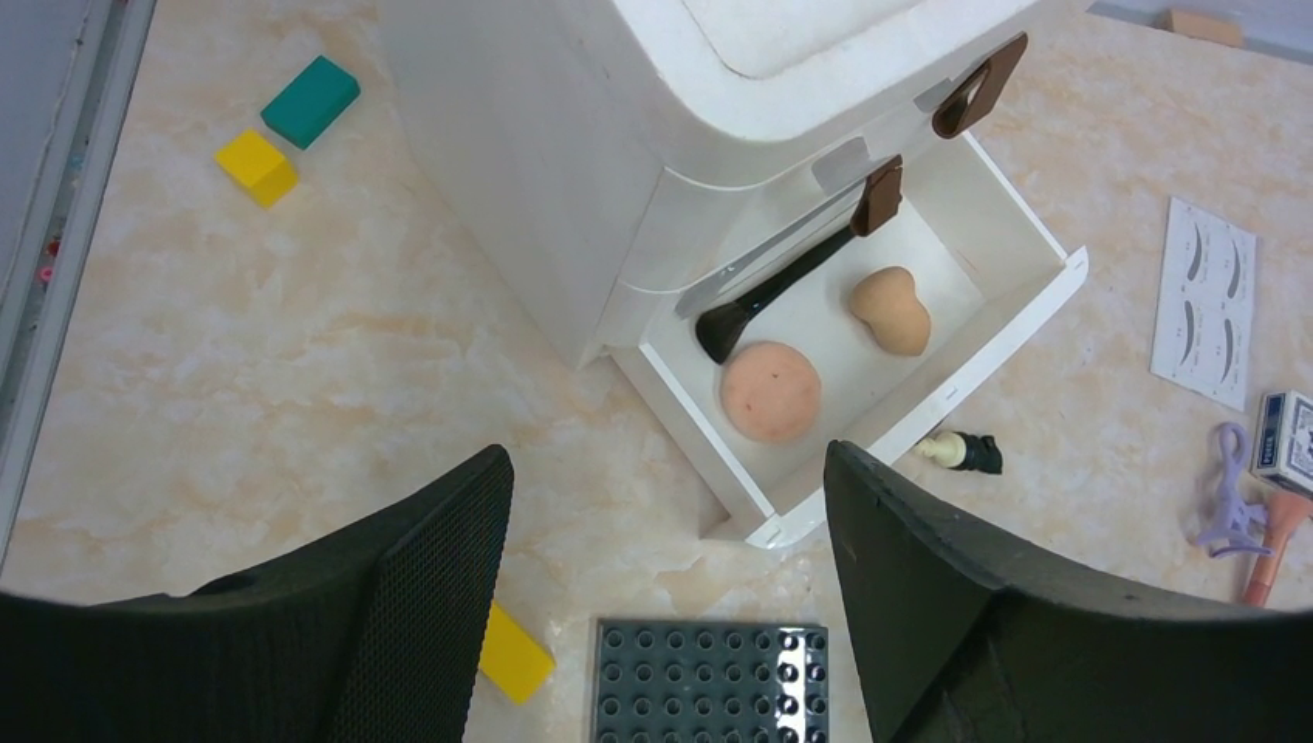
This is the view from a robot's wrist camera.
The z-distance from the camera to the green brick seen at (311, 101) is thirty-seven centimetres.
In camera coordinates, the black brush seen at (722, 324) has a depth of thirty-eight centimetres.
In camera coordinates, the drawer seen at (991, 267) has a depth of forty-two centimetres.
Between the black brush seen at (722, 324) and the green brick seen at (311, 101), the distance is twenty-six centimetres.
